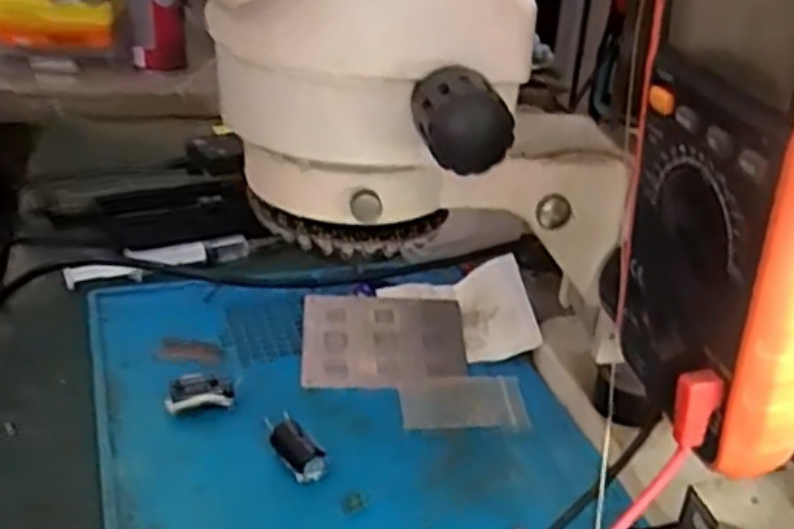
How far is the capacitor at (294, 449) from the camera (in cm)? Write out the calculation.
Endpoints: (272, 422), (321, 479)
Physical size ≈ 3.9 cm
Apparent size = sqrt((321 - 272)^2 + (479 - 422)^2) = 75 px
Focal length ≈ 870 px
Distance = focal length * physical size / apparent size = 870 * 3.9 / 75 = 45.2 cm
